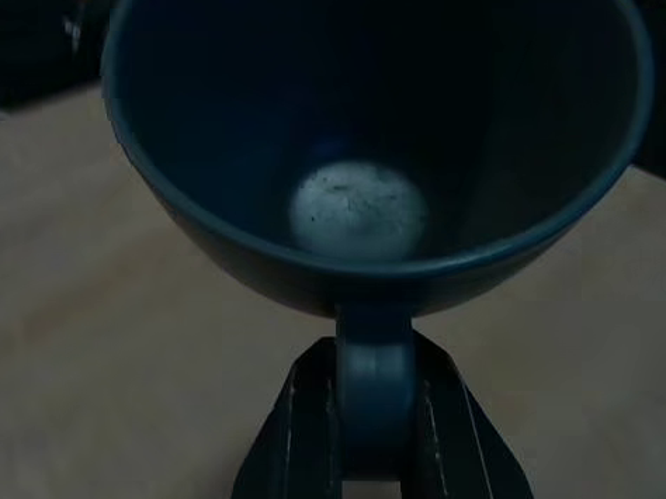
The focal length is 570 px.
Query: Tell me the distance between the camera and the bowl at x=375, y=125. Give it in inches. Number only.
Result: 6.0
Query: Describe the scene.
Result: A dark blue cup fills the upper part of a dimly lit view, with a pale round patch visible inside it. Black gripper fingers are at the bottom, on either side of a bluish part below the cup's rim. Behind is a blurry beige-brown surface, with dark areas in the top corners.
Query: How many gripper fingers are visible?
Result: Two
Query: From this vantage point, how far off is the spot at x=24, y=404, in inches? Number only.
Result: 9.8
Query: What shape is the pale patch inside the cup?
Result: Roughly round
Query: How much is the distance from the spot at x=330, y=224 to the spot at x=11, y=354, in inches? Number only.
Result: 8.0
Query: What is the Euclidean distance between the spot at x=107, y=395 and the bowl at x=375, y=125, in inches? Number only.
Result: 7.1
